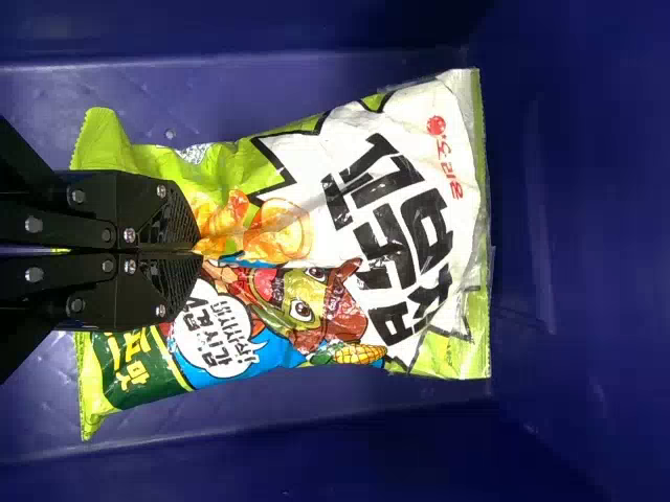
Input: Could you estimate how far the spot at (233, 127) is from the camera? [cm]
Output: Maybe 22 cm.
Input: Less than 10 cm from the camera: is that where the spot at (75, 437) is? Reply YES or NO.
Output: NO
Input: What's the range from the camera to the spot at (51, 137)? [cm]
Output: 21 cm.
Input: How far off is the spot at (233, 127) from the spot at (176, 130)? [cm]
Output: About 3 cm apart.
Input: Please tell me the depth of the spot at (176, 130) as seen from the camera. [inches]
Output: Maybe 9 in.
